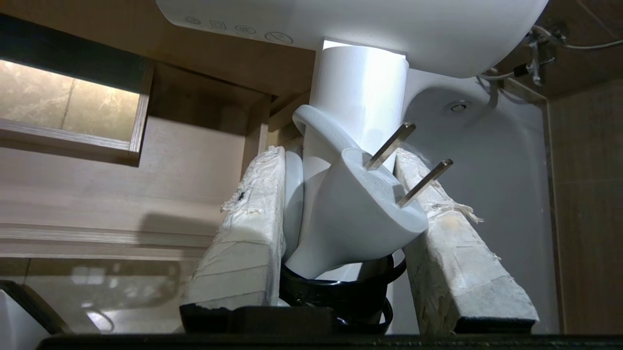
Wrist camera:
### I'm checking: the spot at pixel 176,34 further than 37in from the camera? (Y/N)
N

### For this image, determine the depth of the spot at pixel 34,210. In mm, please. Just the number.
584

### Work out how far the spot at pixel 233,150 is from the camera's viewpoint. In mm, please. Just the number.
798

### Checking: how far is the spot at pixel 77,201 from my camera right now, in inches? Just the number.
24.4

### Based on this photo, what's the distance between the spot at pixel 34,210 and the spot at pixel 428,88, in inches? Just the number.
35.1

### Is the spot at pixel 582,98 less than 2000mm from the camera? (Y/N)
Y

